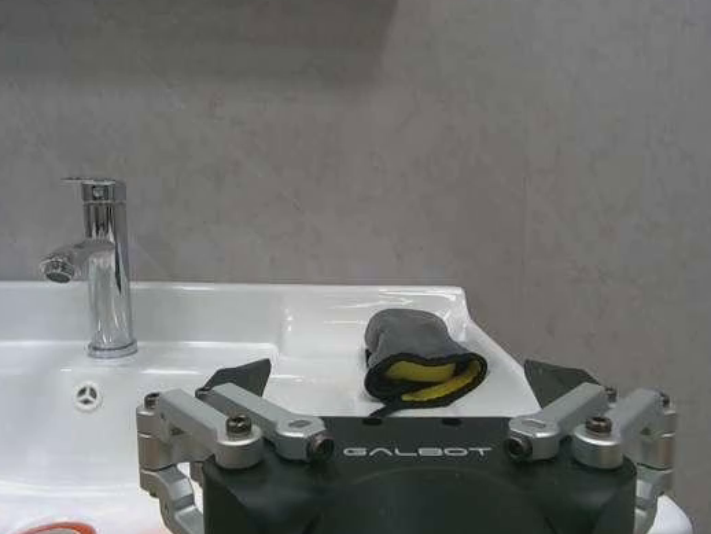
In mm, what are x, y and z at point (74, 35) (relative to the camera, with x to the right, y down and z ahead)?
(-328, -271, 618)

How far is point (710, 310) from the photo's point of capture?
2.262 feet

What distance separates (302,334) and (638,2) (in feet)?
1.906

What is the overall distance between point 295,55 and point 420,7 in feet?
0.530

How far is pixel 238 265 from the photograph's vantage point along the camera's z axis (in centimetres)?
66.0

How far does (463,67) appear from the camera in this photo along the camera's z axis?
639mm

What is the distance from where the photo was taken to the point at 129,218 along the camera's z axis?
0.648 m

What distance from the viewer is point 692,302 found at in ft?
2.254

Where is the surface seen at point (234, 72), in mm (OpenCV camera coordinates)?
(-145, -232, 630)

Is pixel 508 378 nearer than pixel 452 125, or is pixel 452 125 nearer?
pixel 508 378

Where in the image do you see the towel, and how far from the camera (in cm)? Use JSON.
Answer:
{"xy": [413, 361], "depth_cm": 45.8}

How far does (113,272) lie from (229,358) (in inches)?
6.12

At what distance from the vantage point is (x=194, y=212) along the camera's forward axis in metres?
0.650

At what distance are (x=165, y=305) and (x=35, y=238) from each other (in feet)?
0.587

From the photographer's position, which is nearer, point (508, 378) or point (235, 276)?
point (508, 378)

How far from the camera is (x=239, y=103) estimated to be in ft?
2.083

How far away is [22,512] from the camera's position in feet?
1.652
